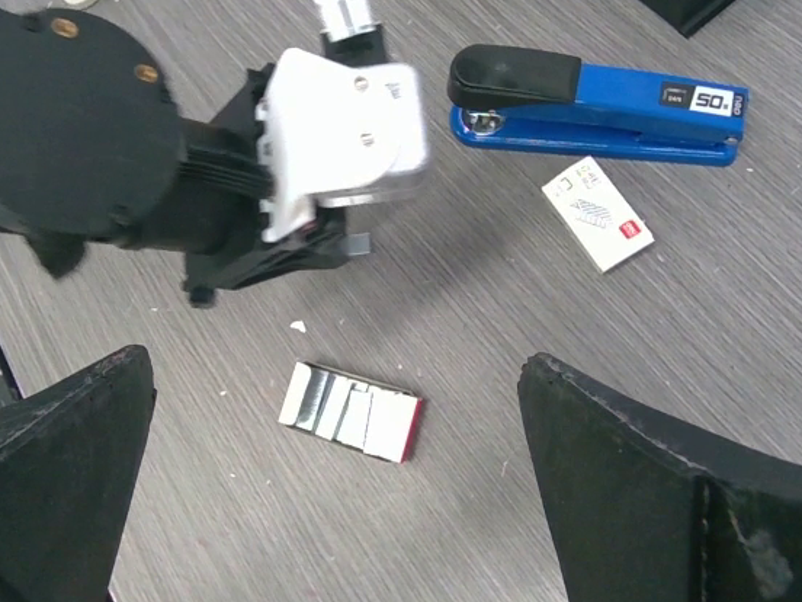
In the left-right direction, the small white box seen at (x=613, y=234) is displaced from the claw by 0.14 meters right.
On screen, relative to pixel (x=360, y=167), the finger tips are lower.
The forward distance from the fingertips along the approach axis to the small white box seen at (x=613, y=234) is 0.14 meters.
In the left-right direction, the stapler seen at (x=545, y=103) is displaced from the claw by 0.10 meters right.
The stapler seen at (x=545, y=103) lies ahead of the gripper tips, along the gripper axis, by 0.19 meters.
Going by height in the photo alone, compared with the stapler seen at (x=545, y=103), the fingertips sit lower.
